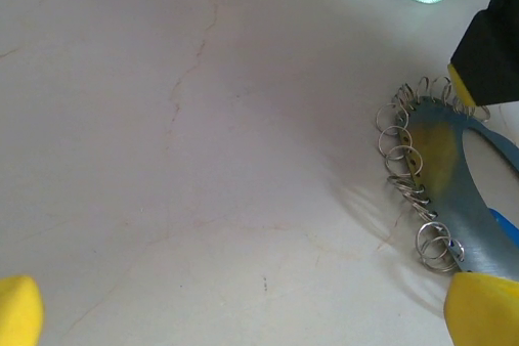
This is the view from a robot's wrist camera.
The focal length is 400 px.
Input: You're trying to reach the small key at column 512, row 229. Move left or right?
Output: right
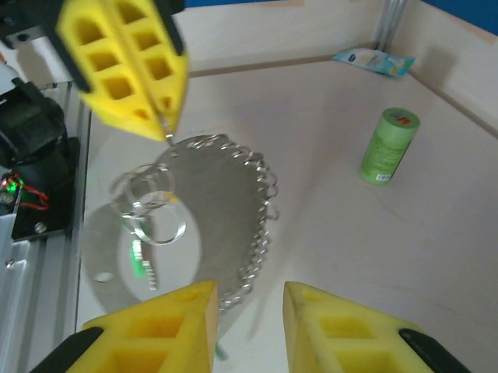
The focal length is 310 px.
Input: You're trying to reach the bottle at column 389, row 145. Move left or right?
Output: right
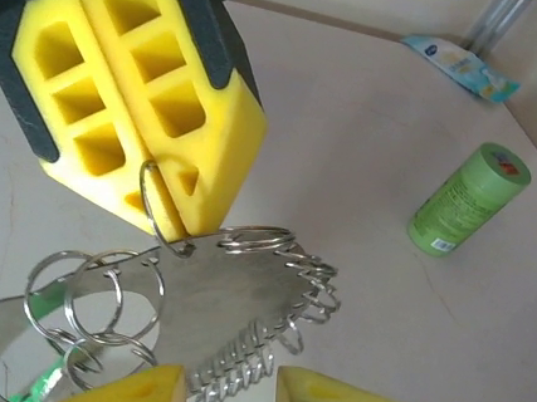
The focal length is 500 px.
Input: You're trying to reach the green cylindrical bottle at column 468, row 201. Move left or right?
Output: right
